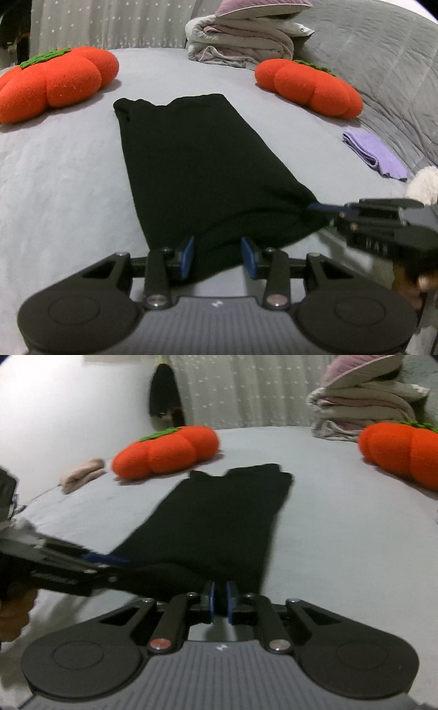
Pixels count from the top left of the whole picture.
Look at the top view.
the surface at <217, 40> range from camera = 28.4 inches
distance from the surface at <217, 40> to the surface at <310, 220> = 34.5 inches
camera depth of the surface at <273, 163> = 10.1 inches
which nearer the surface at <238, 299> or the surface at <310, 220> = the surface at <238, 299>
